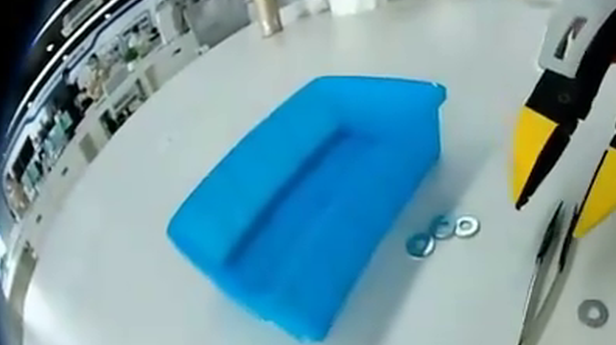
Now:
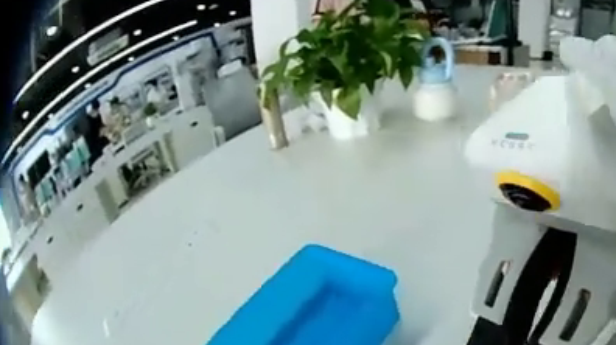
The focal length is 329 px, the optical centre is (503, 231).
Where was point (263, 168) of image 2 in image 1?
[254, 57]
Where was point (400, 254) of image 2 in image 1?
hidden
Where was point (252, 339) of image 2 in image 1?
[236, 204]
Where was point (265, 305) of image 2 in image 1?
[256, 155]
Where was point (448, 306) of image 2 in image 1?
[503, 144]
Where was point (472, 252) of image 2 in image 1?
[520, 93]
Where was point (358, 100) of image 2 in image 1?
out of view
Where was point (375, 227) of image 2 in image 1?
[396, 75]
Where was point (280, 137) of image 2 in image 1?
[275, 23]
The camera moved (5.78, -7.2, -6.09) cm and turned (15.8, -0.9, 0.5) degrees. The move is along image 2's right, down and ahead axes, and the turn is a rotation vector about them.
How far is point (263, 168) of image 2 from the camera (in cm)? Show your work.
Same point in image 1: (254, 57)
Lens distortion: too large to triangulate
Depth by eye ≈ 58.1 cm
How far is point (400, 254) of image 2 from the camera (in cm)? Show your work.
Same point in image 1: hidden, so can't triangulate
Depth by eye ≈ 37.7 cm
